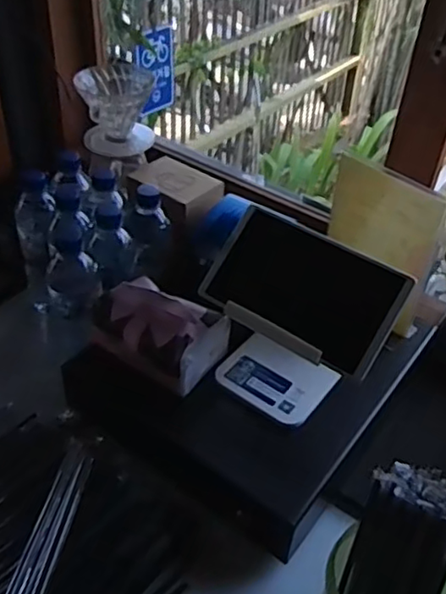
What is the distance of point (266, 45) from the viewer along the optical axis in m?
2.73

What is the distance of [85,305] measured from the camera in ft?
2.44

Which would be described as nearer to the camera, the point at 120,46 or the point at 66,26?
the point at 66,26

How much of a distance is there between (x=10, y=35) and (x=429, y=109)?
2.325 feet

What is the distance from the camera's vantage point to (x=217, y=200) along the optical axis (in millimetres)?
851

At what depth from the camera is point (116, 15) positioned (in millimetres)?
1216

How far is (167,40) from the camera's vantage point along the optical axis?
2185mm

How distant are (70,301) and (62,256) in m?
0.06

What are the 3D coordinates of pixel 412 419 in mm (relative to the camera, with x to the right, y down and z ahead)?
(252, 162, 829)

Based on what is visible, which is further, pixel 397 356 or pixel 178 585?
pixel 397 356

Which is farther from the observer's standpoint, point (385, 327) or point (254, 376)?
point (254, 376)

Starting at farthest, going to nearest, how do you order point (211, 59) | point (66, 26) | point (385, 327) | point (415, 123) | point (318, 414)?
point (211, 59) > point (66, 26) > point (415, 123) > point (318, 414) > point (385, 327)

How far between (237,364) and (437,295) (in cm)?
43.3

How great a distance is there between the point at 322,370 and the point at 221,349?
12.4 cm

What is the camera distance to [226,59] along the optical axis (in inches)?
102.15

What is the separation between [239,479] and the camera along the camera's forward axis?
28.53 inches

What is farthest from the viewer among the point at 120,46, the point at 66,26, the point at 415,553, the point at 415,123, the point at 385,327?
the point at 120,46

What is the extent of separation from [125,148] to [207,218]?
205mm

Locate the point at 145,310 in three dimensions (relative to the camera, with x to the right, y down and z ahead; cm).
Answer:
(-8.8, 1.6, 71.5)

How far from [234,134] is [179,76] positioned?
19.81 inches

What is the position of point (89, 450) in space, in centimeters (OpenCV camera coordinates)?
(-15.2, 17.4, 71.6)

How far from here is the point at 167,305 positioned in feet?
2.43

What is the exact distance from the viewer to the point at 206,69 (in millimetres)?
2514
